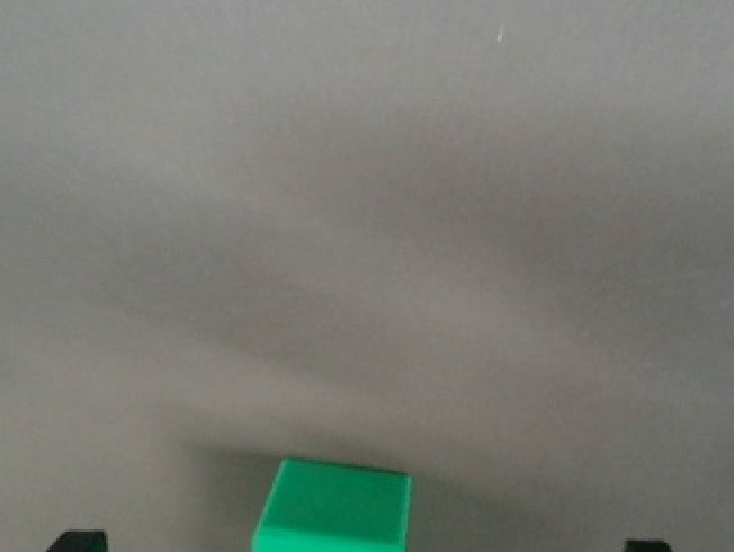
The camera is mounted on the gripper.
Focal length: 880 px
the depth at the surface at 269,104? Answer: About 18.4 cm.
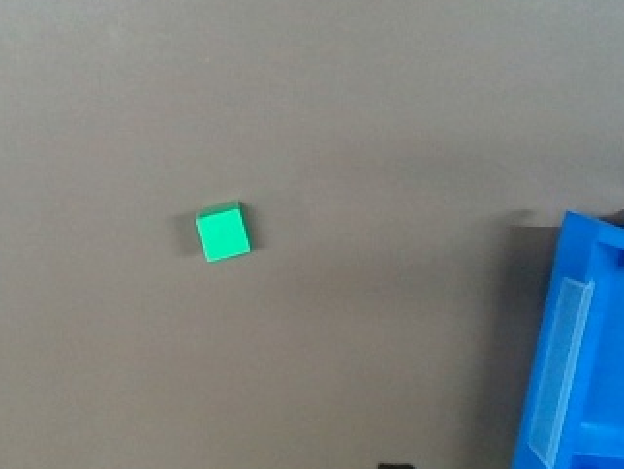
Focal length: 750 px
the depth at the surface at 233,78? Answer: About 58.2 cm.
